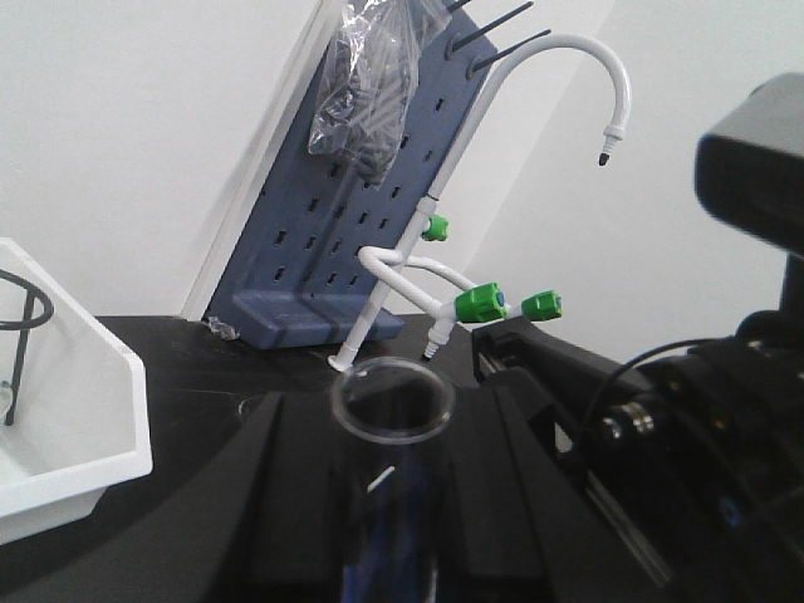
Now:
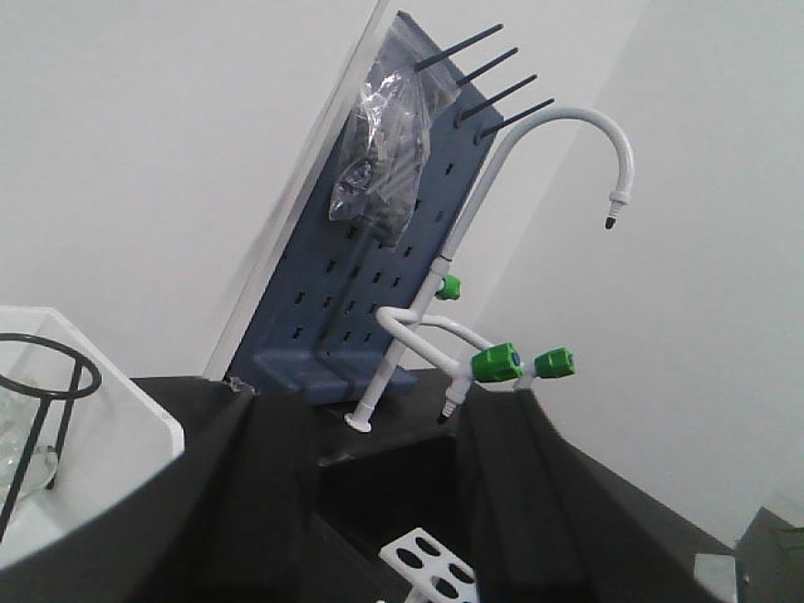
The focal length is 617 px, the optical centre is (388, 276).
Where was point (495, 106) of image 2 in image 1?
[488, 35]
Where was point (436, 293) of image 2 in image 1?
[422, 233]
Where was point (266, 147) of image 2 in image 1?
[241, 73]
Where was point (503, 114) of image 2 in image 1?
[496, 46]
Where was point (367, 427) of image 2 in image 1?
[350, 369]
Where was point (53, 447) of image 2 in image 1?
[9, 382]
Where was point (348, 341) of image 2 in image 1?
[333, 283]
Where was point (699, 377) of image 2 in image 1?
[688, 322]
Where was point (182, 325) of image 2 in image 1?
[156, 263]
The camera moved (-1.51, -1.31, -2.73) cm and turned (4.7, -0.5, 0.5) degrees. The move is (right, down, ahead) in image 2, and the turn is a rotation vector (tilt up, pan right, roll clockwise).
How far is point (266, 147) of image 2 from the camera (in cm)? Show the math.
Same point in image 1: (241, 73)
Lens distortion: small
Without the rotation = (241, 73) rotated by (-4.7, 0.5, -0.5) degrees = (248, 129)
Shift in x = 248 - 266 = -18 px
Pixels from centre = 248 - 388 = -140 px
Depth = (focal length · move right - pixels from centre · move ahead) / shift = (617 · (-1.51) - (-140) · (-2.73)) / (-18) = (-931.67 - 382.2) / (-18) = -1313.87 / (-18) = 73.0 cm
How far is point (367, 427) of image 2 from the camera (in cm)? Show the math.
Same point in image 1: (350, 369)
Lens distortion: small
Without the rotation = (350, 369) rotated by (-4.7, 0.5, -0.5) degrees = (356, 422)
Shift in x = 356 - 367 = -11 px
Pixels from centre = 356 - 388 = -32 px
Depth = (focal length · move right - pixels from centre · move ahead) / shift = (617 · (-1.51) - (-32) · (-2.73)) / (-11) = (-931.67 - 87.36) / (-11) = -1019.03 / (-11) = 92.6 cm
